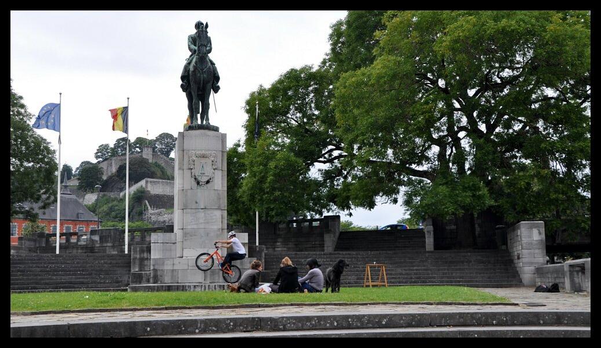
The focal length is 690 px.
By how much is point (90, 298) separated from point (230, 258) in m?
6.24

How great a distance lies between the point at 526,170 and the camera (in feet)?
91.2

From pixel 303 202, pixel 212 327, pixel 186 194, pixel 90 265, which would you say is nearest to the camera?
pixel 212 327

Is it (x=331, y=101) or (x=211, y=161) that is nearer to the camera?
(x=211, y=161)

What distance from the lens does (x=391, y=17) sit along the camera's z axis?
32.6 metres

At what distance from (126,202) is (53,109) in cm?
594

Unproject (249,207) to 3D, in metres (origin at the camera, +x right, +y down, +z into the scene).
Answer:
(-2.89, 1.87, 38.84)

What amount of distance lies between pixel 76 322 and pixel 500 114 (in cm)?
2382

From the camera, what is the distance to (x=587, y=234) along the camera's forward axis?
3161cm

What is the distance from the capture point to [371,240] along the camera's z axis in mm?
38814

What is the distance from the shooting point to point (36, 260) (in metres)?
27.2

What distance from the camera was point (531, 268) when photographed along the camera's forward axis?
2547 cm

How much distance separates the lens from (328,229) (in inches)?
1522

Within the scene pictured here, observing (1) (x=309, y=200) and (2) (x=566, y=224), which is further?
(1) (x=309, y=200)

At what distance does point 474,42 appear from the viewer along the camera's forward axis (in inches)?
1082

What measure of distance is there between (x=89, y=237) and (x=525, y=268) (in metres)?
26.8

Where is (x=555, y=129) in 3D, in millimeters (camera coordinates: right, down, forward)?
(10600, -1855, 28484)

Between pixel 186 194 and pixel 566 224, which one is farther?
pixel 566 224

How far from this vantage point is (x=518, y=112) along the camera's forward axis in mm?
28077

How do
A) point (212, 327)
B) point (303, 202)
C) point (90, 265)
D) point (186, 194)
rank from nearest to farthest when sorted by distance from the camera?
1. point (212, 327)
2. point (186, 194)
3. point (90, 265)
4. point (303, 202)

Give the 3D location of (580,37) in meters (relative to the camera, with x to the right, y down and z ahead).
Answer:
(10.95, -5.33, 26.79)

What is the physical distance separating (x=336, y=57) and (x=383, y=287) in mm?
20223

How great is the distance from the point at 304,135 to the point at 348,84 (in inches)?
305
